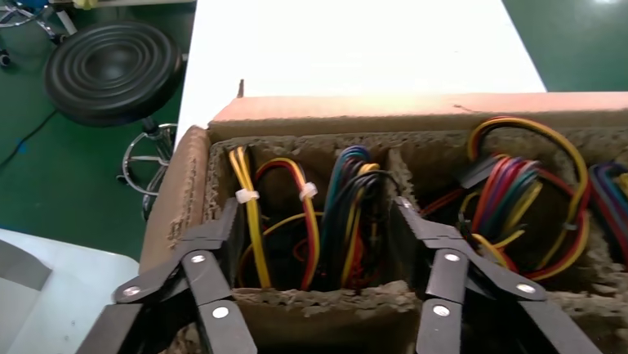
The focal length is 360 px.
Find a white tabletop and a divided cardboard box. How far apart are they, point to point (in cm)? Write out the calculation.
White tabletop: at (354, 42), depth ~ 65.0 cm
Divided cardboard box: at (328, 314), depth ~ 15.9 cm
Offset in the image plane ~ 35.3 cm
Depth offset = 65.0 - 15.9 = 49.1 cm
Straight-line distance = sqrt(offset in the image plane**2 + depth offset**2) = sqrt(35.3**2 + 49.1**2) = 60.5 cm
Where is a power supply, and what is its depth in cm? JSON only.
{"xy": [348, 221], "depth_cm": 16.4}
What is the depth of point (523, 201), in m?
0.15
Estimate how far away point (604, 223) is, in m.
0.18
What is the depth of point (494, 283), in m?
0.10
